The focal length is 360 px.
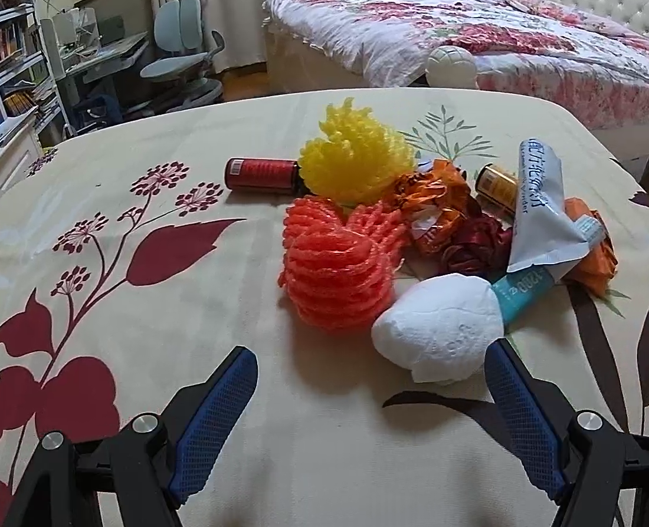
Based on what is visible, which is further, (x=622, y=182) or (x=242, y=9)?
(x=242, y=9)

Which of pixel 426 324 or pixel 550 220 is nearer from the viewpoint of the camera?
pixel 426 324

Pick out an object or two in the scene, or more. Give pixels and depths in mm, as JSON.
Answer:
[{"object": "white tissue wad", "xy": [435, 325], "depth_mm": 125}]

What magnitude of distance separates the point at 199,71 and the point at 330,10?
4.693 ft

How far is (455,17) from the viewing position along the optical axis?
2.412 ft

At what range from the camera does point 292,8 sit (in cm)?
123.2

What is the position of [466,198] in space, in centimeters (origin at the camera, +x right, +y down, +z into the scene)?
(7.9, -3.7, 18.9)

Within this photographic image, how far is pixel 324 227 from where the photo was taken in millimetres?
150

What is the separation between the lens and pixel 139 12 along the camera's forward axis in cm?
195.5

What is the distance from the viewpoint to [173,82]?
2.254 meters

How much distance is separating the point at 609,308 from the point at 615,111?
3.408ft

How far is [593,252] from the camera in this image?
16.0 cm

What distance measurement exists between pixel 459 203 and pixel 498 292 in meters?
0.056

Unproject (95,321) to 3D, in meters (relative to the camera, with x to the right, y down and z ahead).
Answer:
(-0.142, 0.036, 0.188)

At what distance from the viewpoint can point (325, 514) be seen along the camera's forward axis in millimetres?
113

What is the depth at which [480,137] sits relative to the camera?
0.294 m

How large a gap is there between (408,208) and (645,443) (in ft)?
0.495
